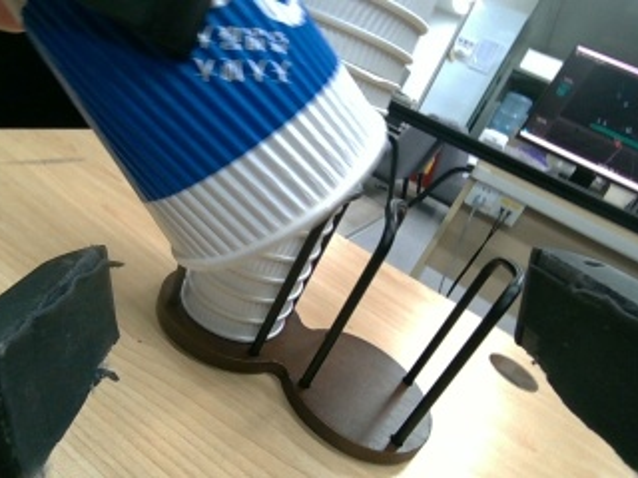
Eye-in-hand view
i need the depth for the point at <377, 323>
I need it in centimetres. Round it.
40 centimetres

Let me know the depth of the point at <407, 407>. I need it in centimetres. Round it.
30 centimetres

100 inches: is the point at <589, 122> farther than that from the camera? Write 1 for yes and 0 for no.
0

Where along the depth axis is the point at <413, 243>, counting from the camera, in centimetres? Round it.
289 centimetres

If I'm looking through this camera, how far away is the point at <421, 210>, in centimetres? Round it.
374 centimetres

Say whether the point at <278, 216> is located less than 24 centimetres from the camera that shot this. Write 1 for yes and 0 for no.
1

